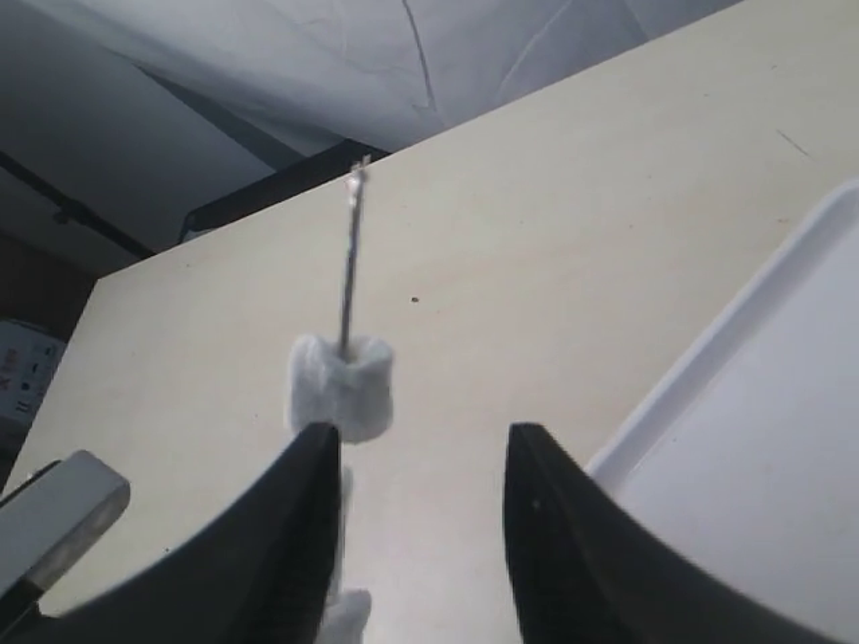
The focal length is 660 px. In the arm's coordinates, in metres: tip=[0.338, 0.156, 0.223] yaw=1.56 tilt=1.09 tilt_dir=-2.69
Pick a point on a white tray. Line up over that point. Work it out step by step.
White tray: at (734, 462)
Spot straight below the gripper: (787, 609)
Error right in the image ≈ -0.008 m
Error up in the image ≈ 0.065 m
Image right, in the arm's axes = (cos(yaw), sin(yaw)) = (cos(1.56), sin(1.56)) = (0.011, 1.000)
Image up, in the arm's axes = (-sin(yaw), cos(yaw)) = (-1.000, 0.011)
Move = error right × image right + error up × image up = -0.008 × (0.011, 1.000) + 0.065 × (-1.000, 0.011) = (-0.065, -0.007) m
Target = tip + move = (0.338, 0.156) + (-0.065, -0.007) = (0.273, 0.149) m
Distance to move = √((-0.065)² + (-0.007)²) = 0.065 m
Already lined up (within 0.02 m)? 0.065 ≥ 0.02, so no
